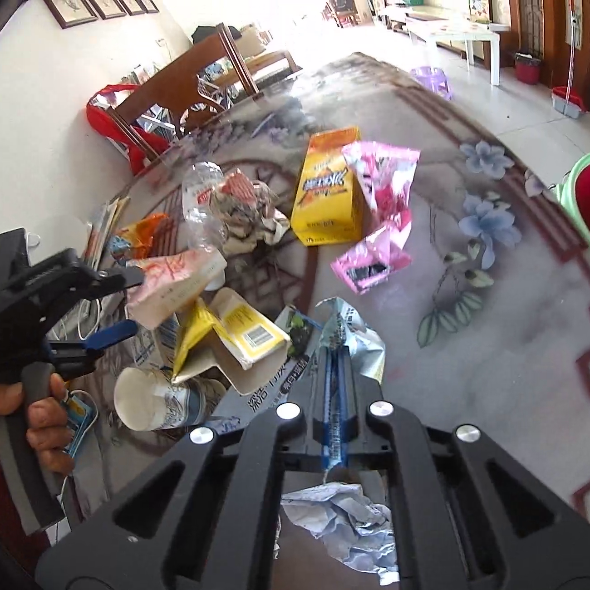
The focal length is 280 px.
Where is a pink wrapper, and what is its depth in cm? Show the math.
Location: (367, 263)
Opposite edges: (343, 281), (396, 244)
Size in pixels = sqrt((396 - 343)^2 + (281 - 244)^2) = 65 px
Actual size ≈ 4.3 cm
Distance from the camera = focal length * actual size / size in pixels = 280 * 4.3 / 65 = 18.5 cm
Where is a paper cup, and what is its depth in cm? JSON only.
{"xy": [148, 402], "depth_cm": 14.8}
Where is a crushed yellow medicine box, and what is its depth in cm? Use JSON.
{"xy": [330, 199], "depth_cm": 23.0}
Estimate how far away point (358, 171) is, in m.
0.22
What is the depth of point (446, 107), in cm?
30.1
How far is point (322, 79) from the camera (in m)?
0.45
